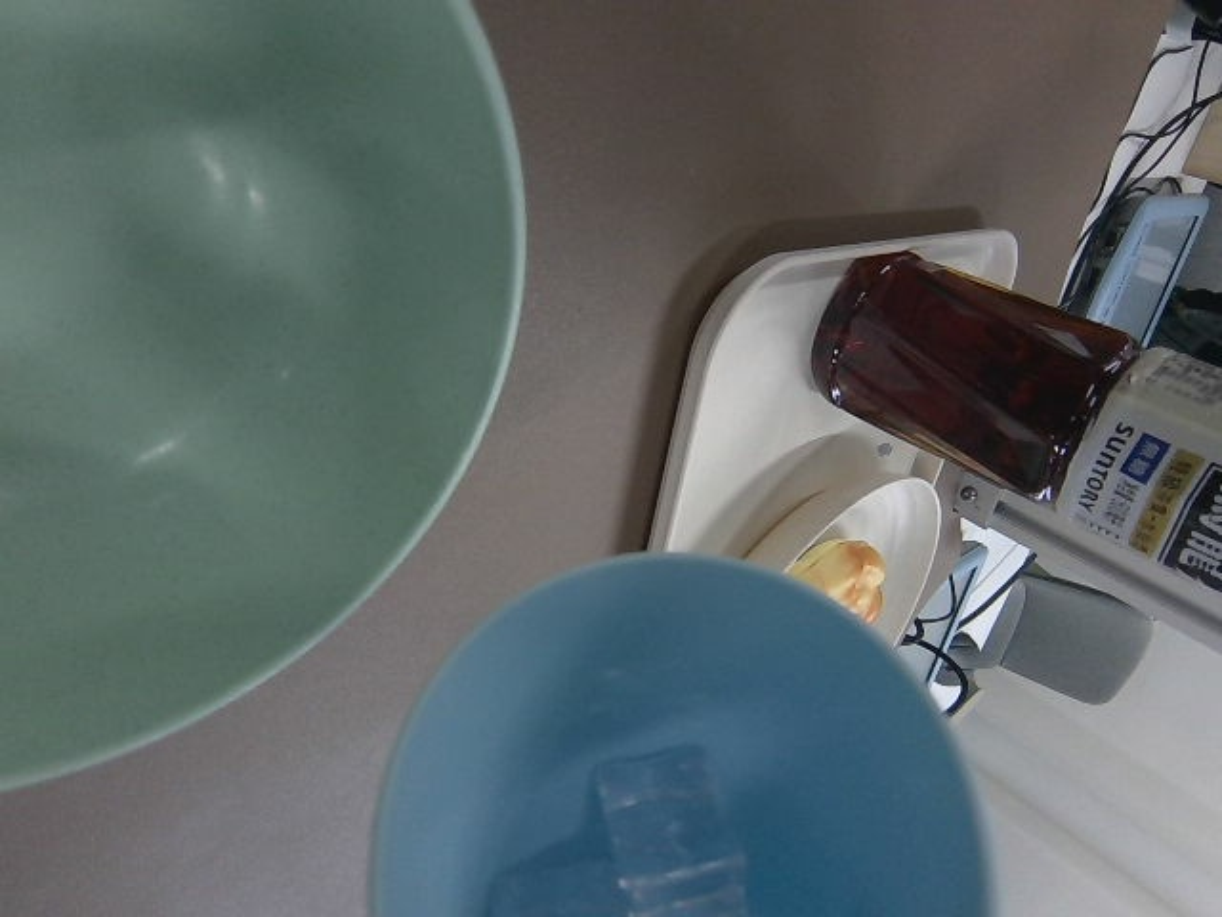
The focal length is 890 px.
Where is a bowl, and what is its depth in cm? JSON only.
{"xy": [642, 654], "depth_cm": 15.7}
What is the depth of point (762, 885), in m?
0.165
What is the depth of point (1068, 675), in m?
1.799
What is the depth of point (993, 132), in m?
0.361
